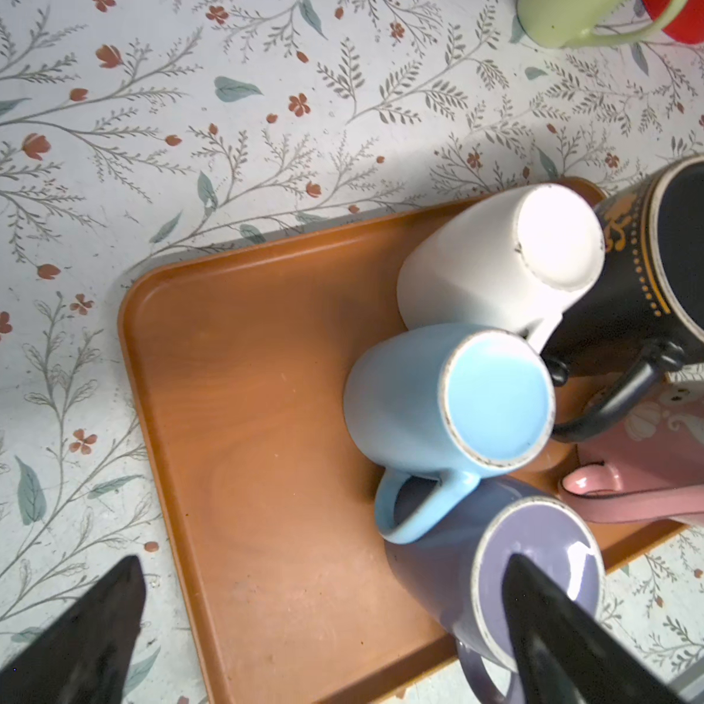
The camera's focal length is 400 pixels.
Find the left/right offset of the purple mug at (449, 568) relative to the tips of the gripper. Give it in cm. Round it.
For the purple mug at (449, 568): 6 cm to the right.

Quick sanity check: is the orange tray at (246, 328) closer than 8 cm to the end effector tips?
no

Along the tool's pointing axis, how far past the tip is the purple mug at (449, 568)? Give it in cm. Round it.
7 cm in the pointing direction.

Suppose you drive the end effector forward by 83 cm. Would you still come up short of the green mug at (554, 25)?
no

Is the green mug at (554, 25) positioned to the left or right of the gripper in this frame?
Confirmed: right.

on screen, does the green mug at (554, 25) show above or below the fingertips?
The green mug at (554, 25) appears above the fingertips in the picture.

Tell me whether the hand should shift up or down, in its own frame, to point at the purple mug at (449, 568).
In gripper coordinates, pointing straight at the purple mug at (449, 568) requires the gripper to move down.

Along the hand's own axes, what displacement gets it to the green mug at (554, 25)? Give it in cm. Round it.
The hand-frame displacement from the fingertips to the green mug at (554, 25) is 20 cm to the right, 17 cm up and 34 cm forward.

